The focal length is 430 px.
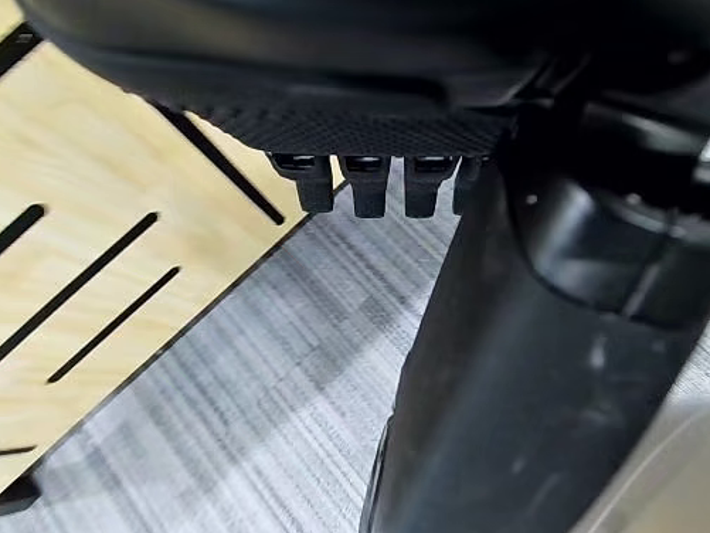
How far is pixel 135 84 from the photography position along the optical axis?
6.4cm

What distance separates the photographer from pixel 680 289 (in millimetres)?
47

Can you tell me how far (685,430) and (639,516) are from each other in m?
0.032

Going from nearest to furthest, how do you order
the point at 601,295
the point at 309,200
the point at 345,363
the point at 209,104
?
the point at 601,295 < the point at 209,104 < the point at 309,200 < the point at 345,363

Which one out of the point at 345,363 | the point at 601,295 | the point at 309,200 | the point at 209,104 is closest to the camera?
the point at 601,295

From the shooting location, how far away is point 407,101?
0.059 meters

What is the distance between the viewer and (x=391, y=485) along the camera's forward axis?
0.262 feet

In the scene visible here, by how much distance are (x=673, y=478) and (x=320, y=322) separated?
57.8cm

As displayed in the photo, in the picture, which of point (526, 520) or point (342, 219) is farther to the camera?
point (342, 219)

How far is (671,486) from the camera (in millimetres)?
122

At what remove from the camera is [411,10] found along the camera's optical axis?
46 mm

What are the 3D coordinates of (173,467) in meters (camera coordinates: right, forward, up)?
(-0.274, 0.690, -0.306)

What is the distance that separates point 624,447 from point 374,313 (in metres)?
0.609

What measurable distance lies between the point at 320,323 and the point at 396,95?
636mm

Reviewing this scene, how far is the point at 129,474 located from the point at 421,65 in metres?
0.820

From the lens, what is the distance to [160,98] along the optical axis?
0.068 m

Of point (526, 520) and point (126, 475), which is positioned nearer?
point (526, 520)

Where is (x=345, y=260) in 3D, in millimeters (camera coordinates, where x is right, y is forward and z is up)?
(-15, 696, 10)

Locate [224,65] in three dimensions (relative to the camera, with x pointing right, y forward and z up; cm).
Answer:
(-1.6, 5.6, 2.5)

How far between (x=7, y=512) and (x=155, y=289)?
49.2 centimetres

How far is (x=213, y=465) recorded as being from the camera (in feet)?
2.213

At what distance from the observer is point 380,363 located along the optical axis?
64.7cm

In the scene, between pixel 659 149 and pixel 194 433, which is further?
pixel 194 433
